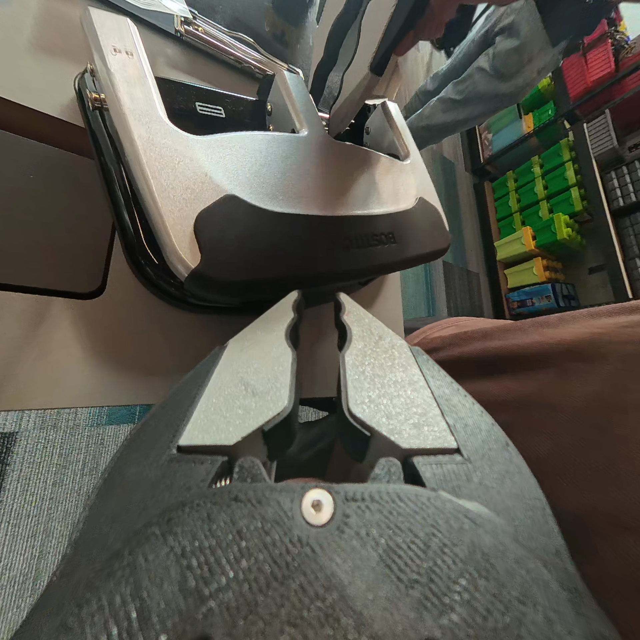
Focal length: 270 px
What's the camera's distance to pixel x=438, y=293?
1.72 m
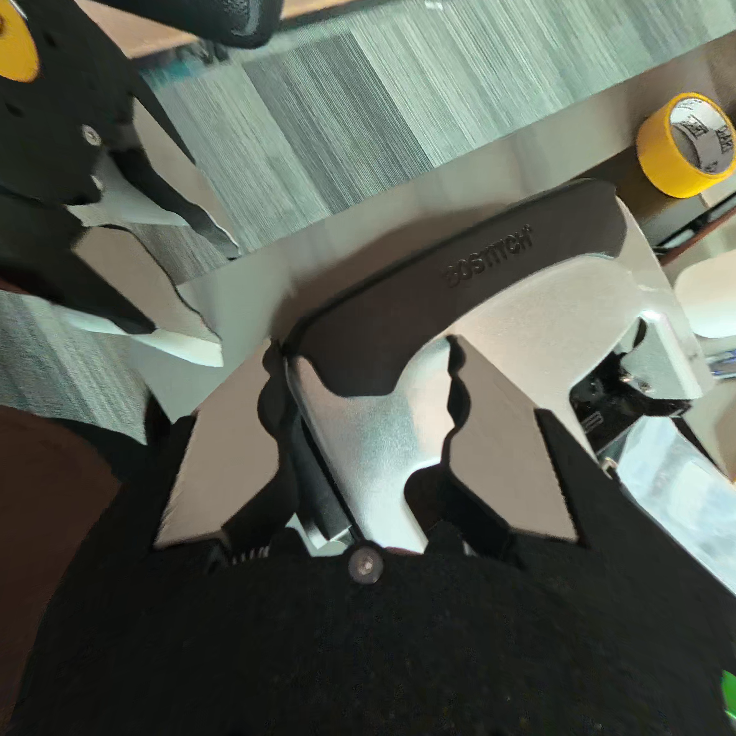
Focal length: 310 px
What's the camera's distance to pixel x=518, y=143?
0.28 m
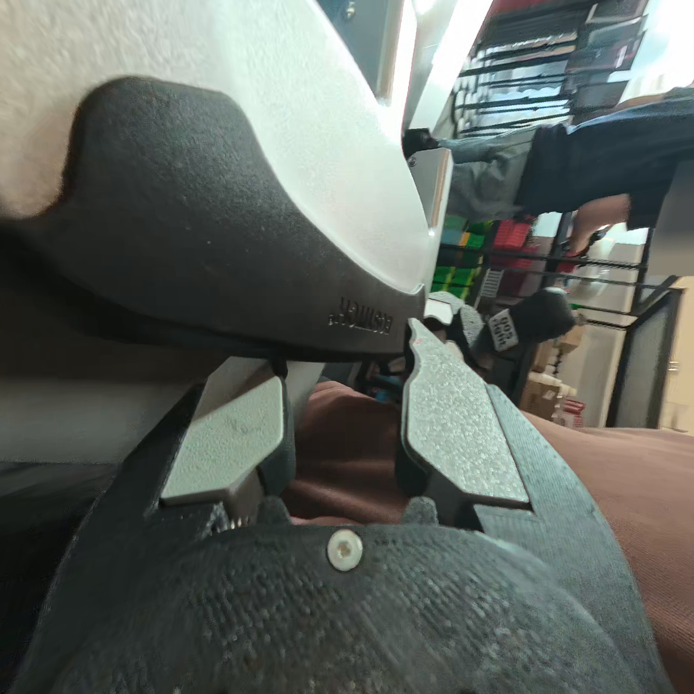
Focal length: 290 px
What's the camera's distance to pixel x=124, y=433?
0.13 m
